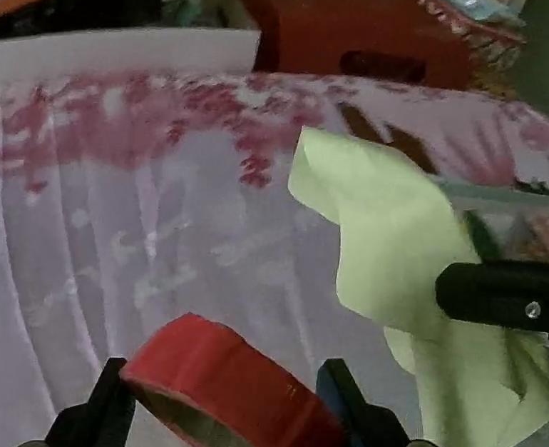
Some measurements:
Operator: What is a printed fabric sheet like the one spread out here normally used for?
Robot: Covering a bed or table
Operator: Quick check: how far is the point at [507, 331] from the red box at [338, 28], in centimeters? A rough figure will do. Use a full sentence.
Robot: The real-world distance between the point at [507, 331] and the red box at [338, 28] is approximately 48 cm.
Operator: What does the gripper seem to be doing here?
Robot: Grasping or moving a red object
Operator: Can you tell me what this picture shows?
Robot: A gripper's dark fingers are around a curved red object above a floral-patterned sheet, with a pale green floppy item and a black handle-like piece at the right and a reddish-brown box-like object behind.
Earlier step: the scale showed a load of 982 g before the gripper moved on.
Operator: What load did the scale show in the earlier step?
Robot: 982 g
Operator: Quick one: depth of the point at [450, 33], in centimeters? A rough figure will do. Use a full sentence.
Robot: In camera coordinates, the point at [450, 33] has a depth of 62 cm.
